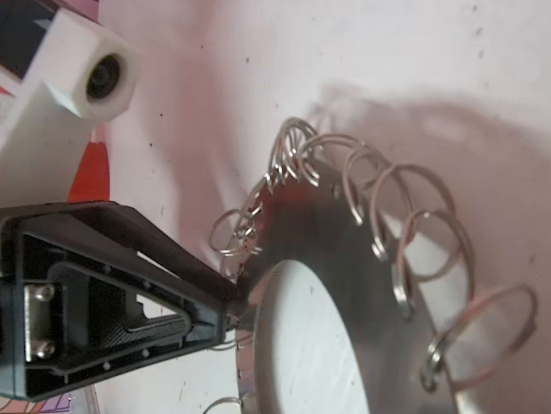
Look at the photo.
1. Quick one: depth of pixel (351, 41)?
4.9 inches
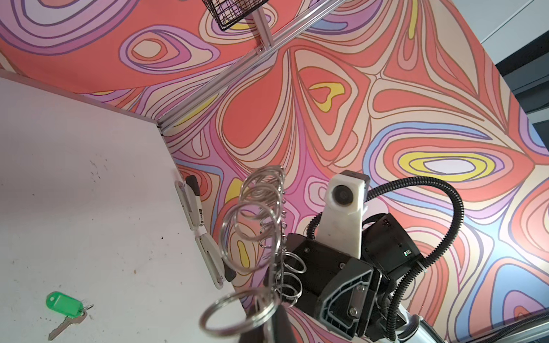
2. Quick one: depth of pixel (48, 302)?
12.1 inches
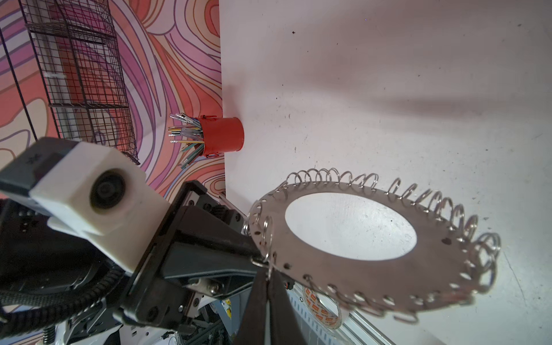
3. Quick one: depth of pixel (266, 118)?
18.0 inches
